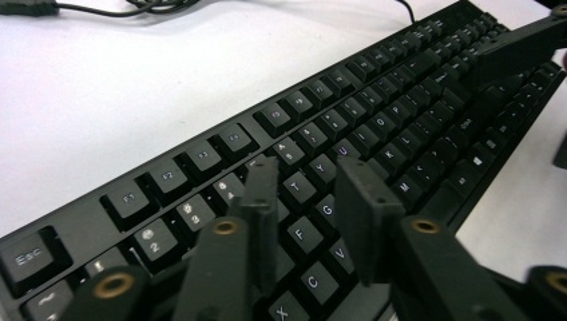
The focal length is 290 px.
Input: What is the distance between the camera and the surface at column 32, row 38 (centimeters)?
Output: 18.3 centimeters
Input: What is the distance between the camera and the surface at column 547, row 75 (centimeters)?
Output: 26.7 centimeters
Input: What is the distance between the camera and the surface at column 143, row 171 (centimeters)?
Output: 13.3 centimeters
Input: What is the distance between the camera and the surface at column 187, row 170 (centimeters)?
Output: 14.1 centimeters
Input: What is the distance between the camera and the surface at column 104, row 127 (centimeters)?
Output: 16.3 centimeters
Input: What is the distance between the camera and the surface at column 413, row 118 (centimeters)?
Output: 19.8 centimeters
